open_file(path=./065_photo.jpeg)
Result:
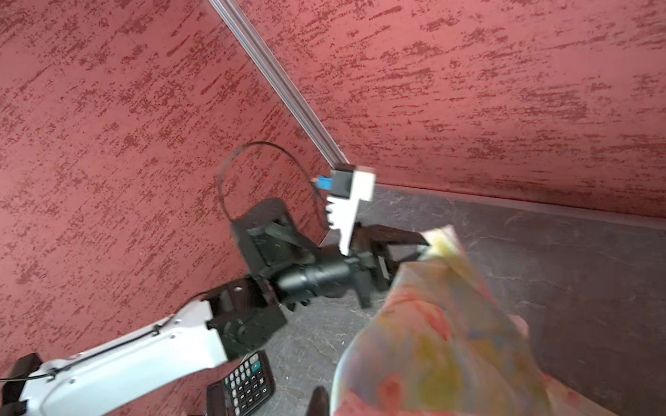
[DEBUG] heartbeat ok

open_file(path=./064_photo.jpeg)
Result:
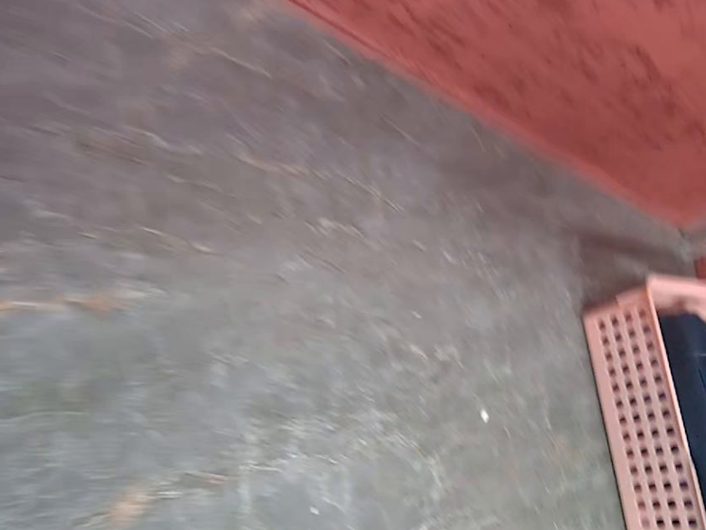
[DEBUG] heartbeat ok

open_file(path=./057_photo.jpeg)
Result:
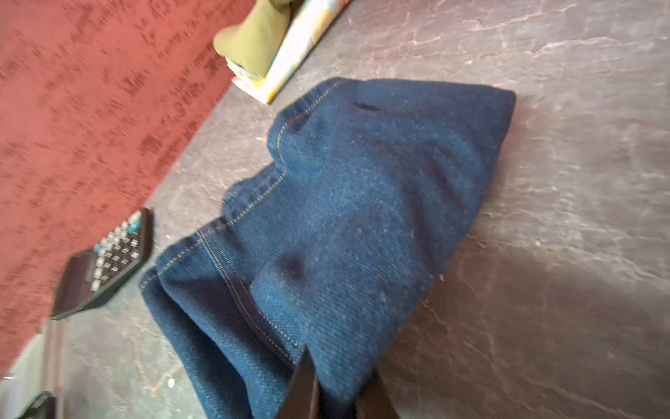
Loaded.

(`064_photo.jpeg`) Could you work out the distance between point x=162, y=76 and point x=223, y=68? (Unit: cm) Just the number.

4.7

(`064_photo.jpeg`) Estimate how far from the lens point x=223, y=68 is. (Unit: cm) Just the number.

41.3

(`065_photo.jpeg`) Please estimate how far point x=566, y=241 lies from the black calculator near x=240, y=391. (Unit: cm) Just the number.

68.1

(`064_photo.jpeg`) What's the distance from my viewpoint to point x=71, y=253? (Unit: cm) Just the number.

32.0

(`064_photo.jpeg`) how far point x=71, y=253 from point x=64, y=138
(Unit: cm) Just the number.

6.3

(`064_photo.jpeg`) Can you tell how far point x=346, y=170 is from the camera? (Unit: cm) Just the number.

44.9

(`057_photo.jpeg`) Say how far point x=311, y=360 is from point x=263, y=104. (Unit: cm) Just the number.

37.6

